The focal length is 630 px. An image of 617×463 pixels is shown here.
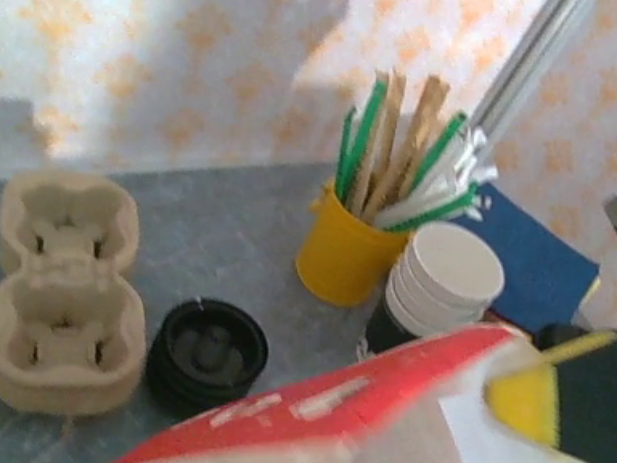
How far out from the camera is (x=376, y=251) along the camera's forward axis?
0.624 metres

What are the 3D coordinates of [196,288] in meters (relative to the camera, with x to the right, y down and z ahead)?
(-0.110, 0.057, 0.629)

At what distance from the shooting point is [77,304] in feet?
1.637

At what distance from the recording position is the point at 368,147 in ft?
2.110

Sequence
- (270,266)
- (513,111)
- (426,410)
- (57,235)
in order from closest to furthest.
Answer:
(426,410), (57,235), (270,266), (513,111)

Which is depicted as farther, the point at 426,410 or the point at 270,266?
the point at 270,266

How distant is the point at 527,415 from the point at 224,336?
321 millimetres

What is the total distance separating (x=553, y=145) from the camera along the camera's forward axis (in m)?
0.913

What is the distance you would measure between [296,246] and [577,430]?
1.621ft

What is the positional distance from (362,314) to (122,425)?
28.2cm

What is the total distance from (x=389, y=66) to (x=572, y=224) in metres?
0.347

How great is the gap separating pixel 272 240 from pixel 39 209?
25.1cm

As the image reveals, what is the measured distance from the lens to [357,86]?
824 mm

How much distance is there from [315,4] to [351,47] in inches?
3.41

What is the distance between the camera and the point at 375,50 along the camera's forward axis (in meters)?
0.792

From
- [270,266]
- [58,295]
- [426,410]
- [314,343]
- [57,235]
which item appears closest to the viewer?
[426,410]

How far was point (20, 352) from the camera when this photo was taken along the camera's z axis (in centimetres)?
45.5

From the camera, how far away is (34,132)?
656mm

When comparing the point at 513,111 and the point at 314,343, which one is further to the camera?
the point at 513,111

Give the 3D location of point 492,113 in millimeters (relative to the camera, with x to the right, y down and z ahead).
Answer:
(282, -180, 971)

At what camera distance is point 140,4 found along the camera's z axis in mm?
609

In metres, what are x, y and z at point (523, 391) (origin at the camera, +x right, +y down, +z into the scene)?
(0.091, 0.068, 0.260)

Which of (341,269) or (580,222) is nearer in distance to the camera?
(341,269)
